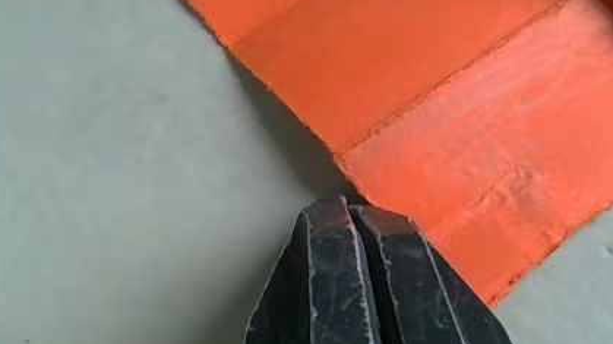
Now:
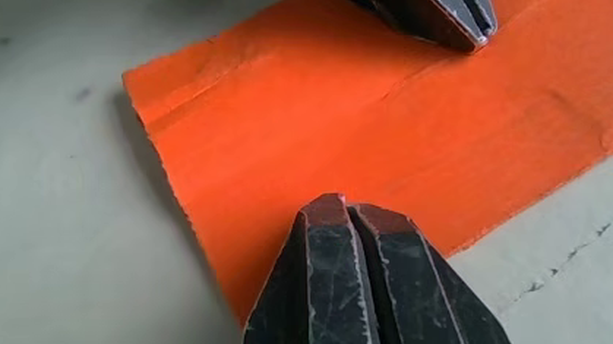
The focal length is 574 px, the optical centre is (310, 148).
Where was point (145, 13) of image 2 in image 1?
out of view
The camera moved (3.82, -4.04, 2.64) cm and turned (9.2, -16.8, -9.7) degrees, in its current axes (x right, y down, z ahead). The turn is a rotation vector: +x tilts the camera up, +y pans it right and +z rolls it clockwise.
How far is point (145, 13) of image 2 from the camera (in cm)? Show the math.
Match in image 1: out of view, so can't triangulate
Depth by eye ≈ 15.4 cm
